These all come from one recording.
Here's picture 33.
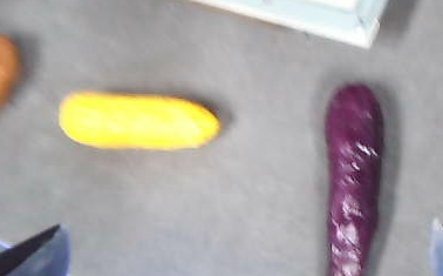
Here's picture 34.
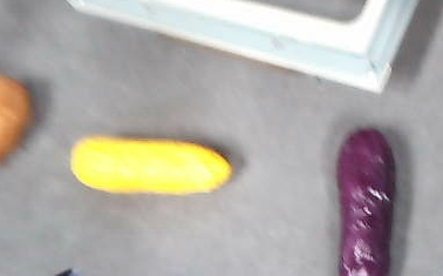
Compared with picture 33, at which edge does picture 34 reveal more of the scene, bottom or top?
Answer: top
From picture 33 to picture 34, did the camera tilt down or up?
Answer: up
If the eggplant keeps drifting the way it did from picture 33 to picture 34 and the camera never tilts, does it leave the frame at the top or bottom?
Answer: bottom
